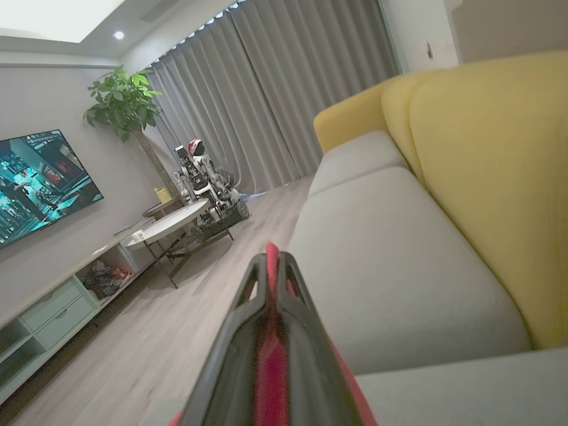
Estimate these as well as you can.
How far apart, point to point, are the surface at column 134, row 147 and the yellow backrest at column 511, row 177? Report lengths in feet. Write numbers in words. Twelve feet
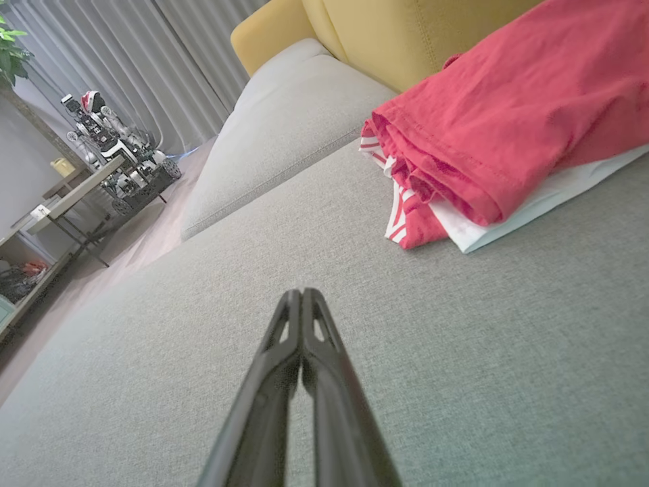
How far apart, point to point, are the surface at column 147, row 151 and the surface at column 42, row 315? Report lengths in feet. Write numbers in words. Five feet
